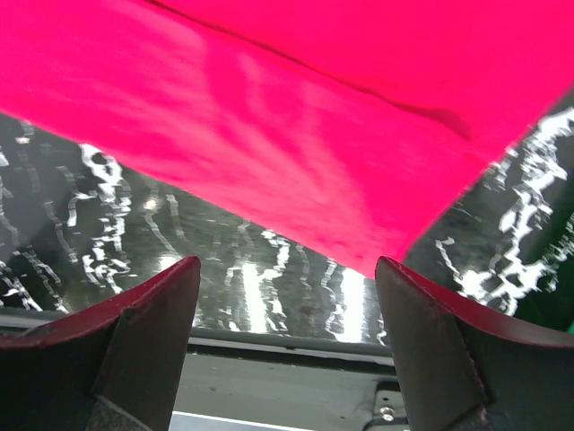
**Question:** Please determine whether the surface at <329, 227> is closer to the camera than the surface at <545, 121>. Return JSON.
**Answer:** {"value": false}

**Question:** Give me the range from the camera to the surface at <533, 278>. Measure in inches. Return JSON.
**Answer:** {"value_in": 10.3}

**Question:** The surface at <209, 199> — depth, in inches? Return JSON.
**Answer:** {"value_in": 10.6}

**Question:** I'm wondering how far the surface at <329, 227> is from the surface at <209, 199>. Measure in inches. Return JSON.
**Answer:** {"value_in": 3.7}

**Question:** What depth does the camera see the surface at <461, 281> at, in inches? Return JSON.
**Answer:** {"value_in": 10.8}

